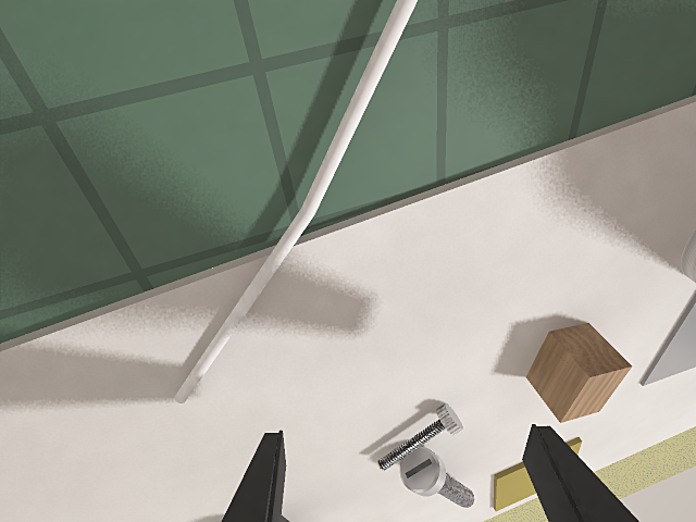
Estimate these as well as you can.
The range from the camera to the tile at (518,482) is 27.0cm.
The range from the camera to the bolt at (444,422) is 18.0cm.
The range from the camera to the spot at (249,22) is 8.2cm.
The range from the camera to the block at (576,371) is 16.7cm.
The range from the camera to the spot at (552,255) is 14.8cm.
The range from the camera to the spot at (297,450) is 17.4cm.
